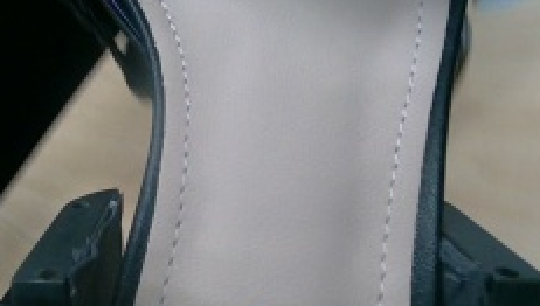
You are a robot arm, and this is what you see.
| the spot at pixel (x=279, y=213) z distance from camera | 3.5 in |
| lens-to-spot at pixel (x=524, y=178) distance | 14.2 in |
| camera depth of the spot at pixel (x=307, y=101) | 3.7 in |
